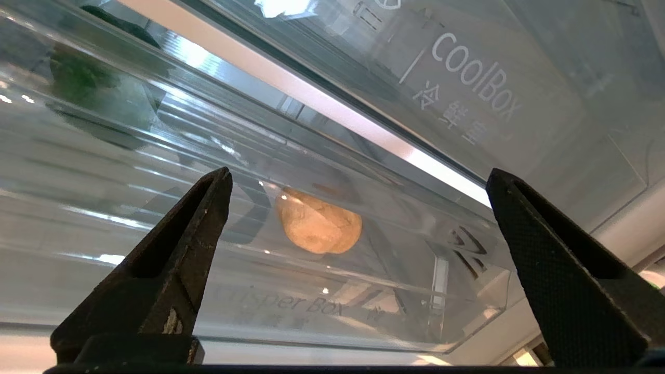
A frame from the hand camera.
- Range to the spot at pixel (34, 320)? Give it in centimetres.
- 15.6 centimetres
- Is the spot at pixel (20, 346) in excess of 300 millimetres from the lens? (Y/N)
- N
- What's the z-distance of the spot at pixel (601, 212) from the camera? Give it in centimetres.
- 22.7 centimetres
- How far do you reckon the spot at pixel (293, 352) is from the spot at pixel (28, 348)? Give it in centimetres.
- 14.7 centimetres
